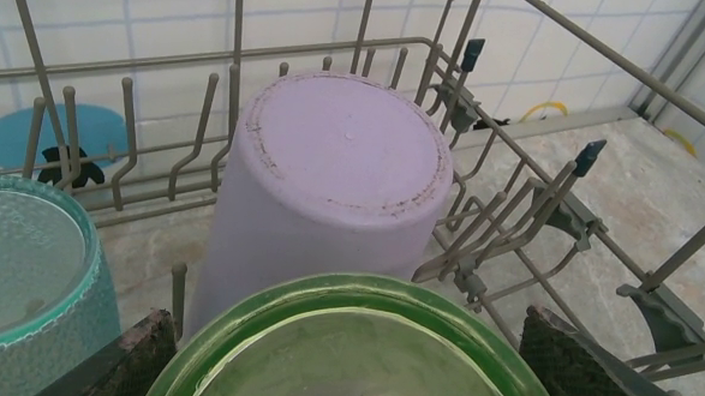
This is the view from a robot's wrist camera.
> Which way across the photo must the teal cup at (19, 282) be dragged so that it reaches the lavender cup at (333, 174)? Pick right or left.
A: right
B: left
A
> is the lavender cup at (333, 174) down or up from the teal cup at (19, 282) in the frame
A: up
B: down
A
